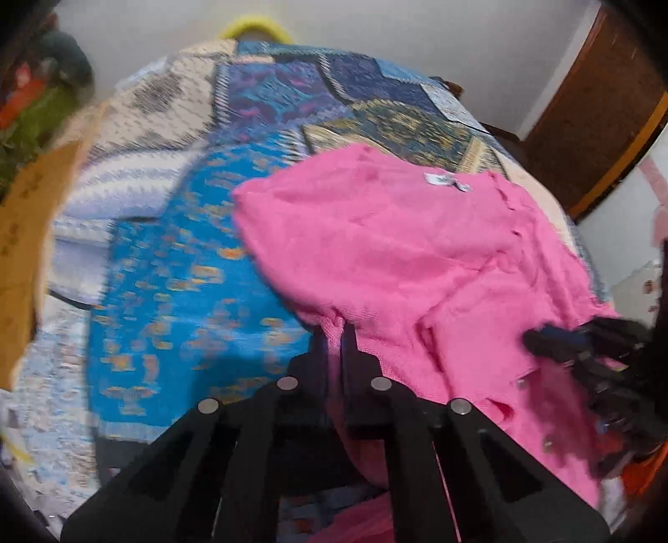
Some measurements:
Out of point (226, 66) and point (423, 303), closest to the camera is point (423, 303).
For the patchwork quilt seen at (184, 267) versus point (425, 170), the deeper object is point (425, 170).
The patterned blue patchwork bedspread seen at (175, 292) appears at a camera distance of 123 mm.
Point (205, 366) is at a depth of 108 mm.
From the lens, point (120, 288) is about 200 mm away.
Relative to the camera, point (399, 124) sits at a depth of 244 mm.
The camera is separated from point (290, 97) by 325 mm.
